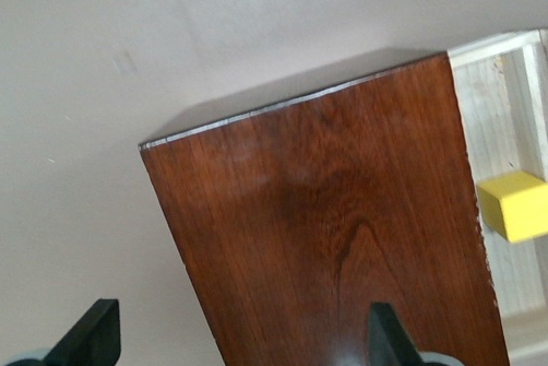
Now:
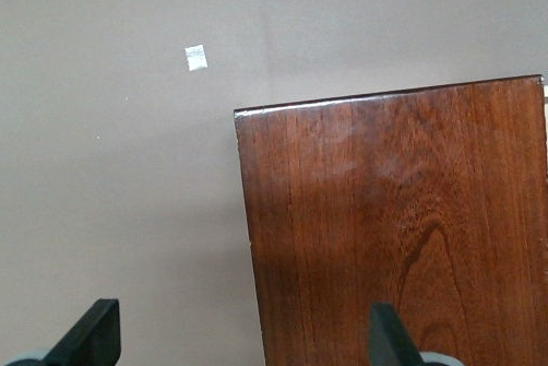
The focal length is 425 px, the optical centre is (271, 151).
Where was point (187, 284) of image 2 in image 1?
[168, 279]
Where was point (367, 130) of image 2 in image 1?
[273, 142]
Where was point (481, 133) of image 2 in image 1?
[392, 124]
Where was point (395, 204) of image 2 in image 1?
[316, 207]
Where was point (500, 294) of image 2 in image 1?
[435, 272]
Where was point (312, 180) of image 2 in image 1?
[230, 199]
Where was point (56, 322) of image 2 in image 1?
[59, 331]
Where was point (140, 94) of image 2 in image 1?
[79, 112]
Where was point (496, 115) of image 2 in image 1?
[404, 102]
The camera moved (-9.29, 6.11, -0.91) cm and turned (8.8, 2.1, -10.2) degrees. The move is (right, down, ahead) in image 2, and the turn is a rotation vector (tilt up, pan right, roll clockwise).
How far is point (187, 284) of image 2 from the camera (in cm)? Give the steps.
In image 1: (168, 279)
Lens distortion: small
Corrected for the turn = (168, 279) rotated by (-8.8, -2.1, 10.2) degrees = (116, 332)
Disparity in x = 116 - 187 = -71 px
Pixels from centre = 116 - 271 = -155 px
Depth = (focal length * move right - pixels from centre * move ahead) / disparity = (425 * (-9.29) - (-155) * (-0.91)) / (-71) = (-3948.25 - 141.05) / (-71) = -4089.3 / (-71) = 57.6 cm
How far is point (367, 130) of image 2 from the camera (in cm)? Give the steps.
In image 1: (273, 142)
Lens distortion: small
Corrected for the turn = (273, 142) rotated by (-8.8, -2.1, 10.2) degrees = (253, 206)
Disparity in x = 253 - 367 = -114 px
Pixels from centre = 253 - 271 = -18 px
Depth = (focal length * move right - pixels from centre * move ahead) / disparity = (425 * (-9.29) - (-18) * (-0.91)) / (-114) = (-3948.25 - 16.38) / (-114) = -3964.63 / (-114) = 34.8 cm
